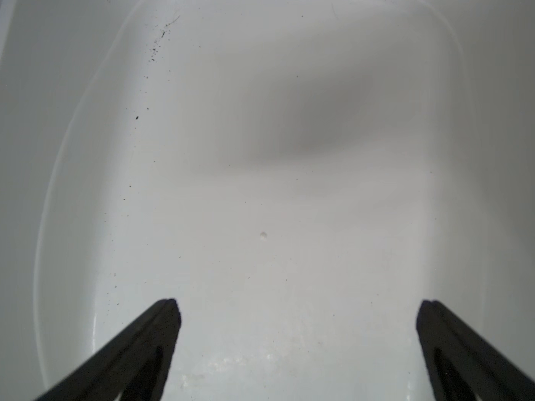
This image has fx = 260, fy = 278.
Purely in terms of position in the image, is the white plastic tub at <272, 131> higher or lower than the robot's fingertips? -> higher
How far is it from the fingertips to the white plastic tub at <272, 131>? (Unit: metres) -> roughly 0.161m
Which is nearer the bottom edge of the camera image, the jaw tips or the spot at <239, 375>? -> the spot at <239, 375>
